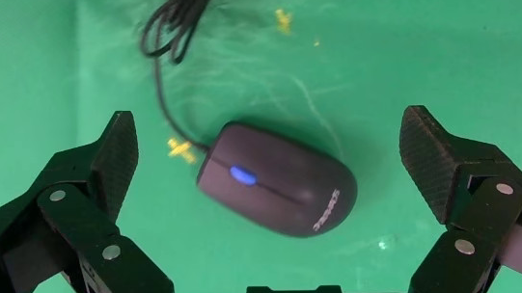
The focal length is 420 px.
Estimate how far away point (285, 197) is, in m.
0.267
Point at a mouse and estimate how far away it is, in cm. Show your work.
Position in the image: (277, 179)
Opposite edges: (207, 151), (347, 214)
Apparent size = √((347 - 207)² + (214 - 151)²) = 154 px
Actual size ≈ 10.3 cm
Distance = focal length · actual size / apparent size = 420 · 10.3 / 154 = 28.1 cm
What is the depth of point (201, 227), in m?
0.290
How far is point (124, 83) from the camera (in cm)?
24.4
